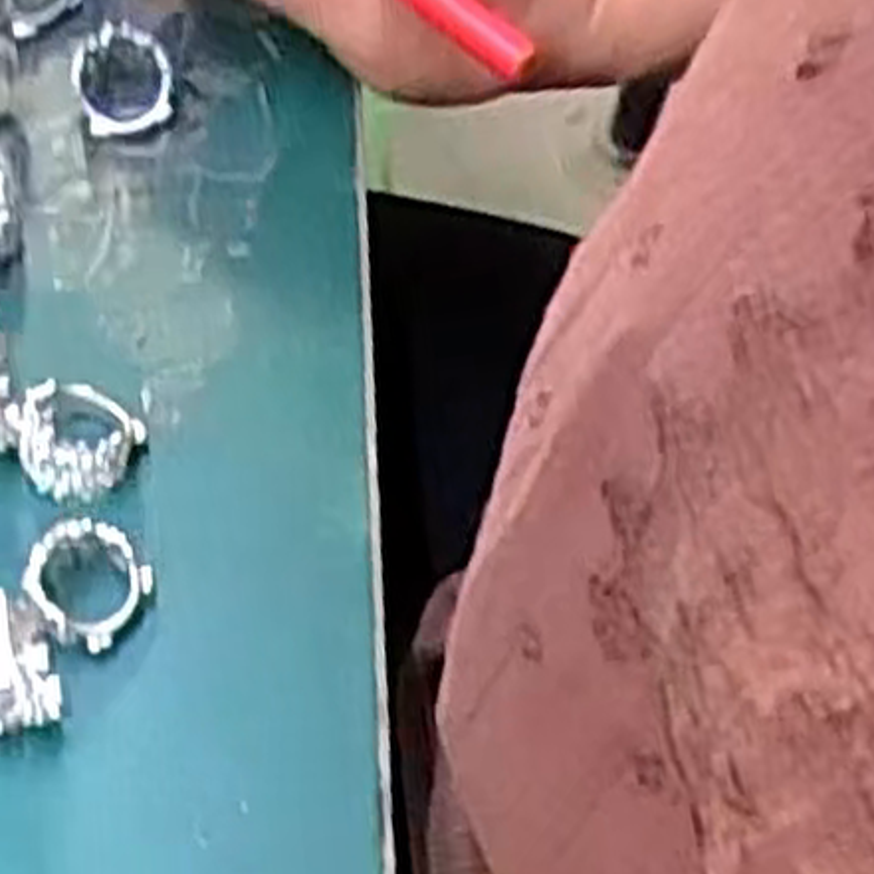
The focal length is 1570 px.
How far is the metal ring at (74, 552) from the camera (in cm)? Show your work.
Opposite edges: (39, 538), (133, 626)
Actual span ≈ 2.4 cm
Apparent span = sqrt((133 - 39)^2 + (626 - 538)^2) = 129 px
Depth = focal length * actual span / apparent span = 1570 * 2.4 / 129 = 29.2 cm
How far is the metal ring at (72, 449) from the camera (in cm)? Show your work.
Opposite edges: (15, 441), (146, 441)
Actual span ≈ 2.6 cm
Apparent span = 146 - 15 = 131 px
Depth = focal length * actual span / apparent span = 1570 * 2.6 / 131 = 31.2 cm
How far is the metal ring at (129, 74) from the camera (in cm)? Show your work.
Opposite edges: (123, 22), (123, 139)
Actual span ≈ 2.6 cm
Apparent span = 139 - 22 = 117 px
Depth = focal length * actual span / apparent span = 1570 * 2.6 / 117 = 34.9 cm
